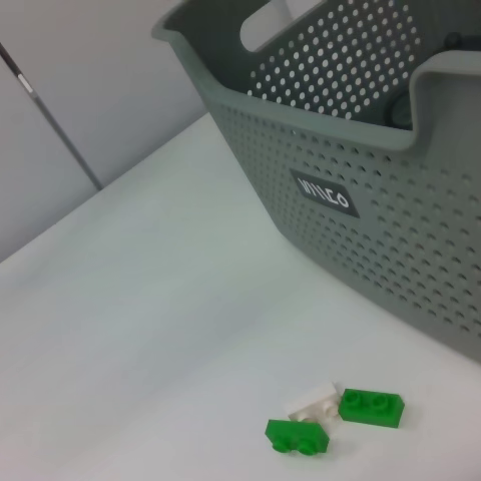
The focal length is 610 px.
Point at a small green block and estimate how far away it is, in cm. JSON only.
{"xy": [361, 406], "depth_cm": 33.4}
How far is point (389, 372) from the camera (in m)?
0.352
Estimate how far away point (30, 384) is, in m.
0.528
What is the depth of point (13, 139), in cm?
73.6
